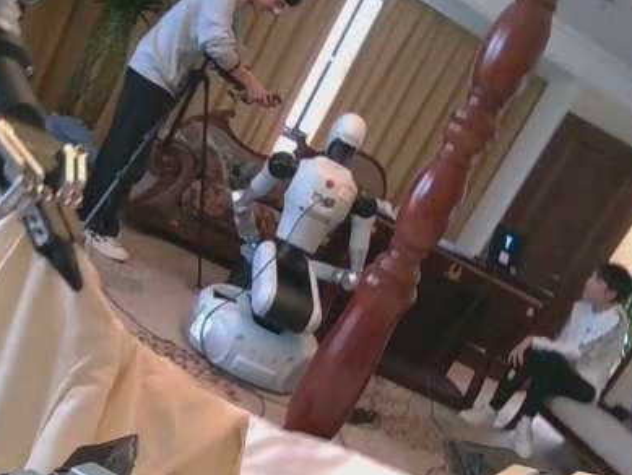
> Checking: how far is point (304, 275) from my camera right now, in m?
About 2.648 m.
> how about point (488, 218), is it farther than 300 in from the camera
no
